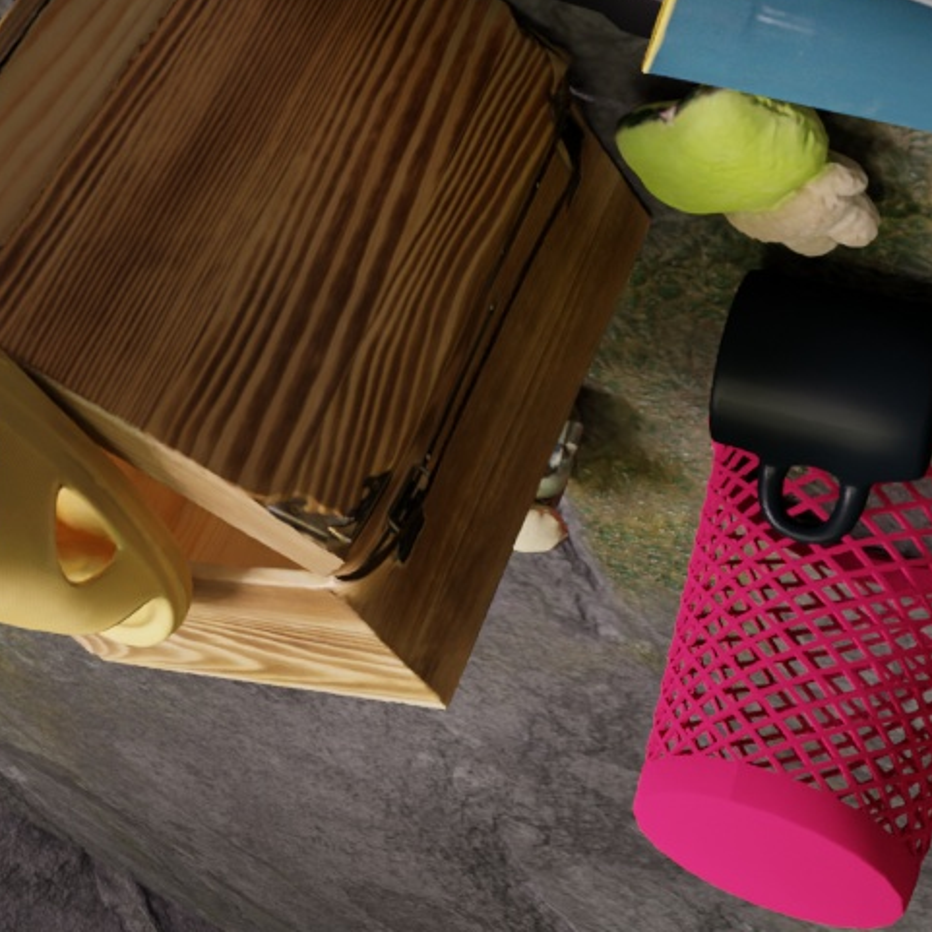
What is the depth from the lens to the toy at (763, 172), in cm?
77.0
